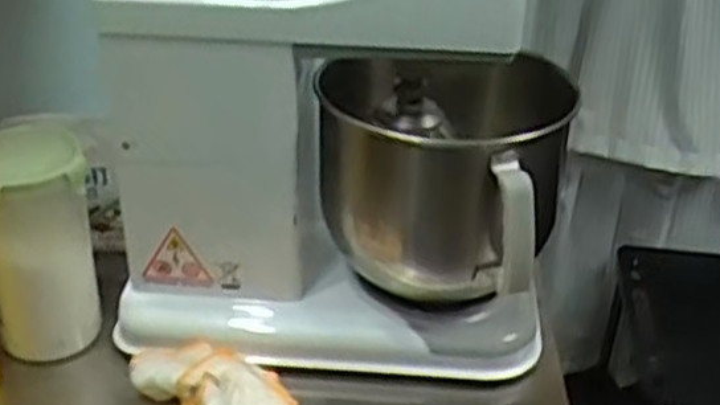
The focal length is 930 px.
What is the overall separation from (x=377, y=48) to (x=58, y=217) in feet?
1.052

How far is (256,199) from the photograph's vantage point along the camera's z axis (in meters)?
0.856

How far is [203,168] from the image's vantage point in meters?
0.839

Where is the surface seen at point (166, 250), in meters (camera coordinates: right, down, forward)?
(-0.184, 0.046, 0.883)

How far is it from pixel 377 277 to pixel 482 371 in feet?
0.428

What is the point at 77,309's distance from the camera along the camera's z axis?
89.5 centimetres

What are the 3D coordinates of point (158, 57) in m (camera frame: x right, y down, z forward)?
(-0.175, -0.126, 0.803)

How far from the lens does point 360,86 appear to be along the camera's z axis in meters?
0.868

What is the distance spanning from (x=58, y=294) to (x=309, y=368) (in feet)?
0.798

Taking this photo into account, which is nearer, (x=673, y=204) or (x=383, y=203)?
(x=383, y=203)

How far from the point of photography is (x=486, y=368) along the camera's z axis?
33.87 inches

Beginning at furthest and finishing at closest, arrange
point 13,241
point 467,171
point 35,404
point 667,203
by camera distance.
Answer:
1. point 667,203
2. point 35,404
3. point 13,241
4. point 467,171

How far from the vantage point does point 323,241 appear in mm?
906

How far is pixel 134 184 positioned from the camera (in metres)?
0.852

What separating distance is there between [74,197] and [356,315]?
0.279 metres

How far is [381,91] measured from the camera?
86.1cm

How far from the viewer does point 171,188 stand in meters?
0.849

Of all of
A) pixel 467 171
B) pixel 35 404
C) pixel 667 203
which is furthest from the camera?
pixel 667 203

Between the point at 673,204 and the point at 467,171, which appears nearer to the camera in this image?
the point at 467,171

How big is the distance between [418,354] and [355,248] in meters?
0.115

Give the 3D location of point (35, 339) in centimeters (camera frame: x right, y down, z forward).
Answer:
(-30.5, 12.9, 87.8)

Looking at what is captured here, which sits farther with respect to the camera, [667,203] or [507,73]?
[667,203]

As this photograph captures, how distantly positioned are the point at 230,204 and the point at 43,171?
165 mm
